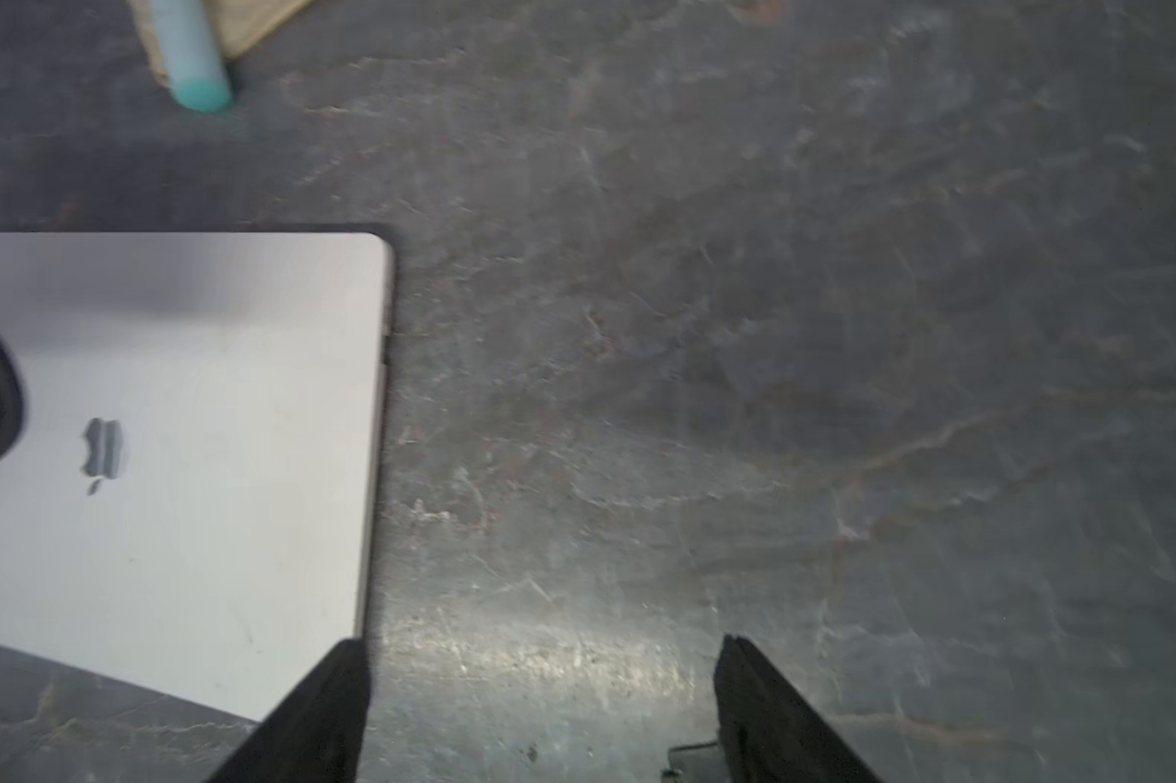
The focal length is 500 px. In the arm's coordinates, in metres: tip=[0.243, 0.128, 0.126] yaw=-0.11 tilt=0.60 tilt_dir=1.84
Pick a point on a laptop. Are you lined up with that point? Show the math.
Laptop: pixel (152, 550)
Where the gripper would land if lowered vertically: (608, 544)
Gap right in the picture ≈ -0.223 m
Gap up in the picture ≈ -0.012 m
Picture right, in the arm's axes = (cos(yaw), sin(yaw)) = (cos(-0.11), sin(-0.11)) = (0.994, -0.110)
Picture up, in the arm's axes = (-sin(yaw), cos(yaw)) = (0.110, 0.994)
Move = gap right × picture right + gap up × picture up = -0.223 × (0.994, -0.110) + (-0.012) × (0.110, 0.994) = (-0.223, 0.013) m
Goal = tip + move = (0.243, 0.128) + (-0.223, 0.013) = (0.020, 0.141) m
Distance to move = √((-0.223)² + 0.013²) = 0.223 m
Lined up (within 0.02 m)? 0.223 ≥ 0.02, so no
